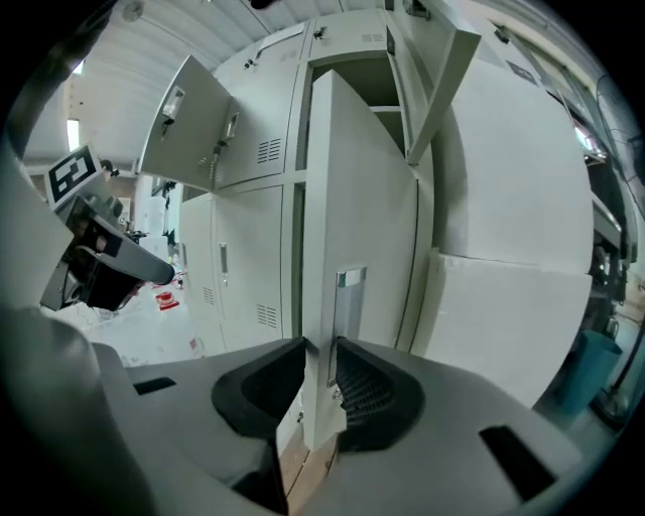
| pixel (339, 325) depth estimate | 10.5 centimeters. |
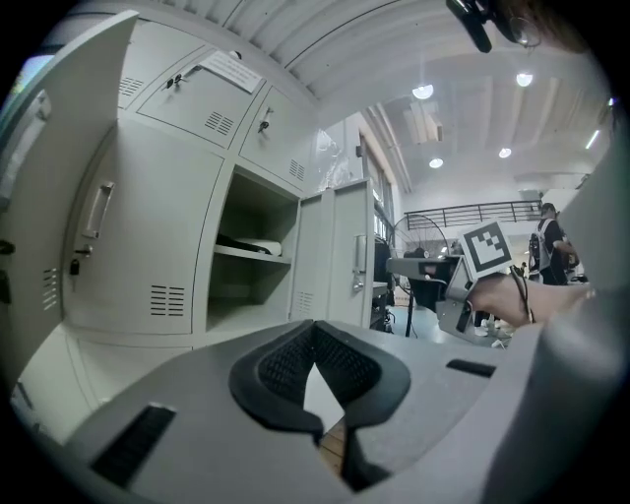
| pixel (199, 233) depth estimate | 27.2 centimeters. |
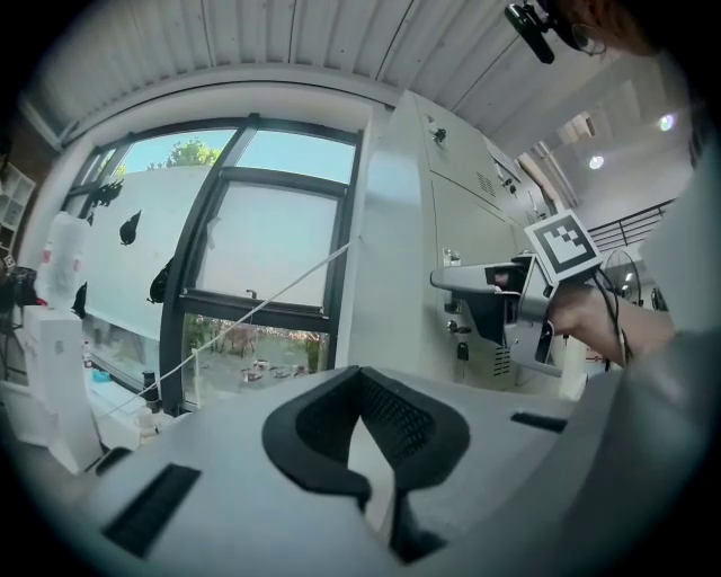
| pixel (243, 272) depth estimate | 83.2 centimeters. |
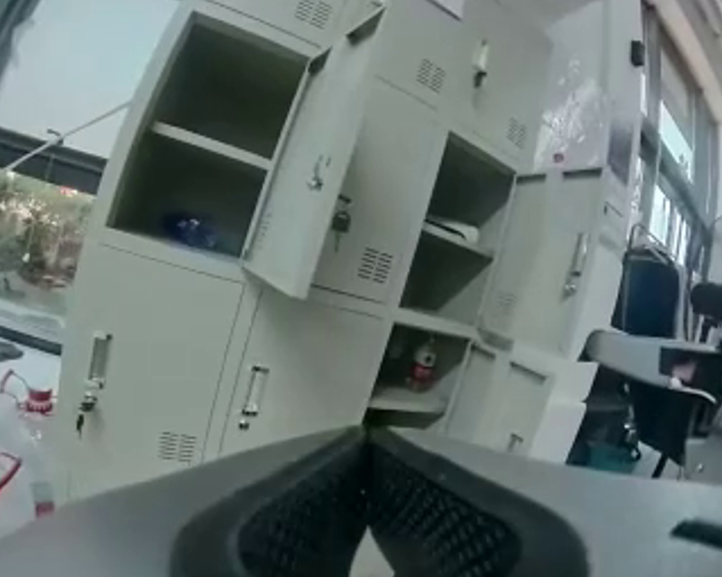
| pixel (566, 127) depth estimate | 96.7 centimeters. |
